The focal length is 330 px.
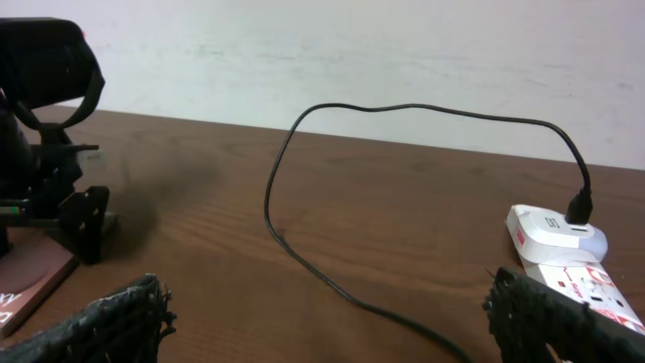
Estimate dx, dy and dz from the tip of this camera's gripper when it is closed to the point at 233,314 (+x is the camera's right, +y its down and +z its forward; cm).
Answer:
(-7.4, 8.1, 18.7)

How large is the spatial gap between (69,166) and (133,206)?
0.13 metres

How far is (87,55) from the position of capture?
11.40 inches

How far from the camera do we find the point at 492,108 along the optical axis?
0.51m

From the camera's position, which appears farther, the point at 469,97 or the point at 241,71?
the point at 241,71

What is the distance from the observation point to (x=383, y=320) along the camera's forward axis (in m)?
0.28

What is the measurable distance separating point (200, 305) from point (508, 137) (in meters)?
0.51

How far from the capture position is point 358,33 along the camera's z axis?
0.51 metres

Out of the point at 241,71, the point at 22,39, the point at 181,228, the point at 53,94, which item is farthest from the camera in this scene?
the point at 241,71

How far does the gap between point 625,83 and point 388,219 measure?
391 mm

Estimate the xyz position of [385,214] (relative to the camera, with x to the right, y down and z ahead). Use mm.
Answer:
(81, 42, 403)

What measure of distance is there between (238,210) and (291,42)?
307 mm

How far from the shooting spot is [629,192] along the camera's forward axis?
0.45m

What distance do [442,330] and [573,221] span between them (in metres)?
0.17

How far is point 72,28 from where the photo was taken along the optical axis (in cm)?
27.9

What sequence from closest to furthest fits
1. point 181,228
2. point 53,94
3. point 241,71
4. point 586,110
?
point 53,94 < point 181,228 < point 586,110 < point 241,71

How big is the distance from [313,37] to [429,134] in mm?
253

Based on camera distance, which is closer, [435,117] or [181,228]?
[181,228]

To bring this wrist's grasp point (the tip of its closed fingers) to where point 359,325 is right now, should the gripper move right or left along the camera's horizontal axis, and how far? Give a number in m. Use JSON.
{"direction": "right", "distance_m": 0.033}

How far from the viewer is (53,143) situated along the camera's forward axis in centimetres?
32.1

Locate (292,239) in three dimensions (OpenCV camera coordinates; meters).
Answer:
(-0.030, 0.066, 0.364)

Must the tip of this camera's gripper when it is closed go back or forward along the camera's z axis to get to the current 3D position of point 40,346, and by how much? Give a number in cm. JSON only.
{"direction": "back", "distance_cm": 3.4}

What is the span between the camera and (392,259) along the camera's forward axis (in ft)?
1.10

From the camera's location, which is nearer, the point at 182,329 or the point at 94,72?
the point at 182,329

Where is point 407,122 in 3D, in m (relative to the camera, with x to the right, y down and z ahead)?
(0.151, -0.099, 0.560)

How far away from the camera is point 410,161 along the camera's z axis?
521 mm

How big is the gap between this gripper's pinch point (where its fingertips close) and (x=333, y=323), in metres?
0.20
